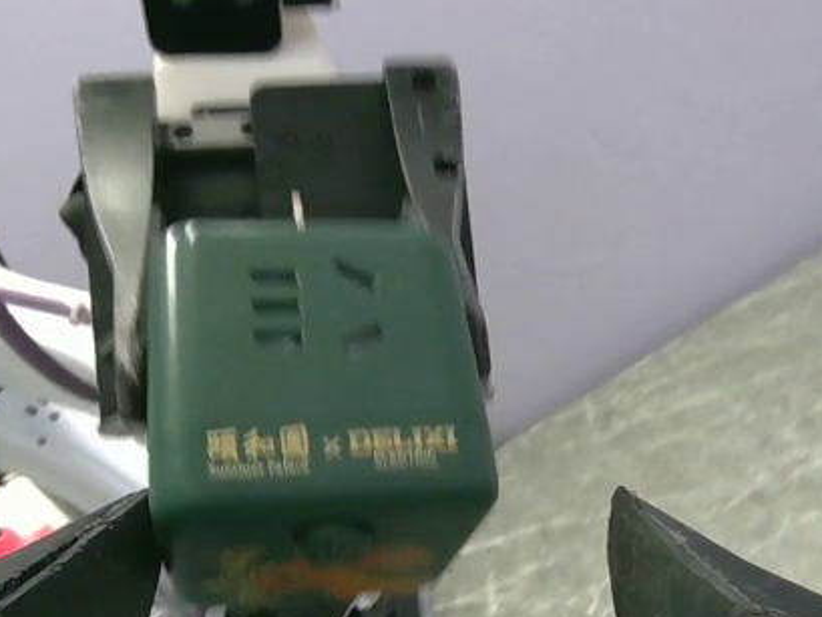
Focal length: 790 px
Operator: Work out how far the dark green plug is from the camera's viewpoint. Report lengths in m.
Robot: 0.124 m.
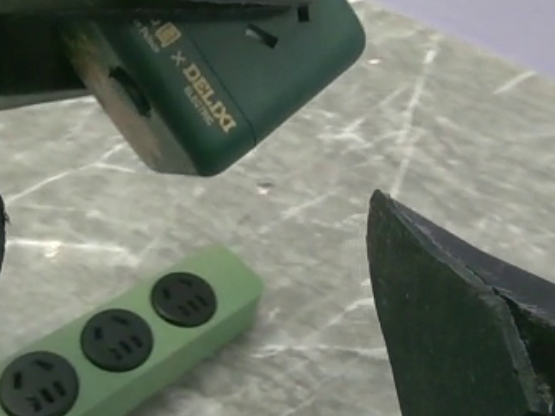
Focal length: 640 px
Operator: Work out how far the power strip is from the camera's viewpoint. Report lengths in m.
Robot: 0.292 m.
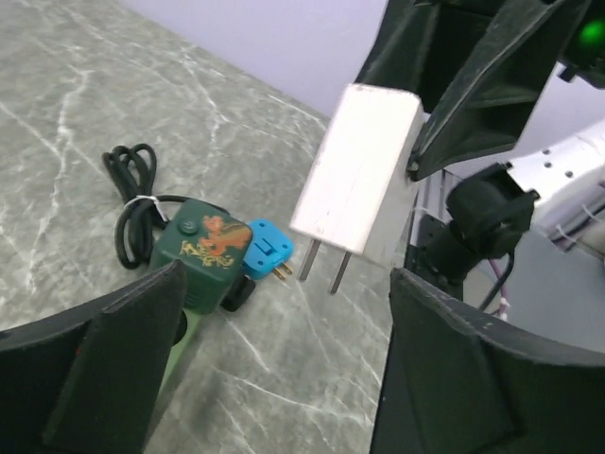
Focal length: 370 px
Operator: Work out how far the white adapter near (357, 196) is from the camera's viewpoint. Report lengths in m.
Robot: 0.118 m.
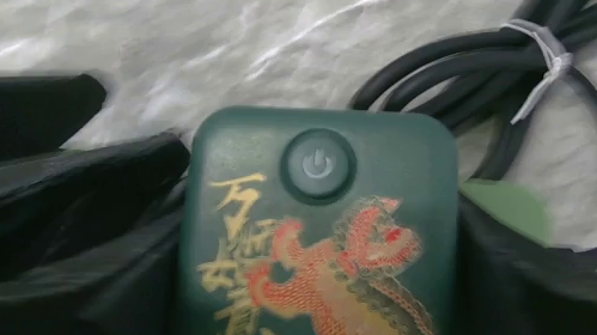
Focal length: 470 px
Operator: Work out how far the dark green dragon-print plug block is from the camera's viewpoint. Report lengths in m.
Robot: 0.091 m.
